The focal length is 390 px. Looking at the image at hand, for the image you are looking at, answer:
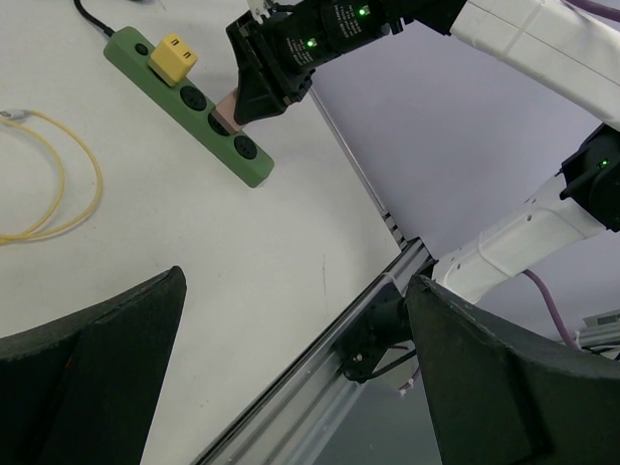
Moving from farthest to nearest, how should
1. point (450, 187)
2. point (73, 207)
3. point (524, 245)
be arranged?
point (450, 187) > point (524, 245) > point (73, 207)

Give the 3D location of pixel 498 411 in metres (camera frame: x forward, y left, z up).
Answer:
(0.077, -0.038, -0.036)

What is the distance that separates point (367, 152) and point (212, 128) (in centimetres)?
41.0

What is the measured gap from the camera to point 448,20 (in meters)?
0.332

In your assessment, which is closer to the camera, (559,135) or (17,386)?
(17,386)

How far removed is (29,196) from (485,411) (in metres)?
0.404

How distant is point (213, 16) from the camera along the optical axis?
0.652 metres

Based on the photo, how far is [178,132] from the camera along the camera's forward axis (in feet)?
1.650

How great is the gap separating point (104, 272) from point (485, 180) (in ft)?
2.110

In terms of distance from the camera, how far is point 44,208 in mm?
359

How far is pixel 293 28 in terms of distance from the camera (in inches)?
14.78

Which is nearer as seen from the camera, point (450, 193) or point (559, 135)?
point (559, 135)

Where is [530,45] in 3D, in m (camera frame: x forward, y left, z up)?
(0.320, -0.181, 0.154)

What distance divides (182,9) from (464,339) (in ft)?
2.208

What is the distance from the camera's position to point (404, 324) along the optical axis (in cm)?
53.9

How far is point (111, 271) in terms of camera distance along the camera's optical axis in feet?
1.236

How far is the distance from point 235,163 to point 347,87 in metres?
0.386

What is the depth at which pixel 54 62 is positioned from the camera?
42.2 centimetres

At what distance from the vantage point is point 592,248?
677mm

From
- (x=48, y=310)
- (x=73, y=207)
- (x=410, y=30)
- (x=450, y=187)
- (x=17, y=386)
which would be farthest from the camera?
(x=450, y=187)

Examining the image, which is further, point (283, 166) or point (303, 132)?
point (303, 132)

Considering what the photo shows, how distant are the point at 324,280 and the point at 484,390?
0.503m

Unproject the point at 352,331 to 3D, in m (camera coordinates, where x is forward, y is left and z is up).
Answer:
(0.565, -0.061, -0.143)
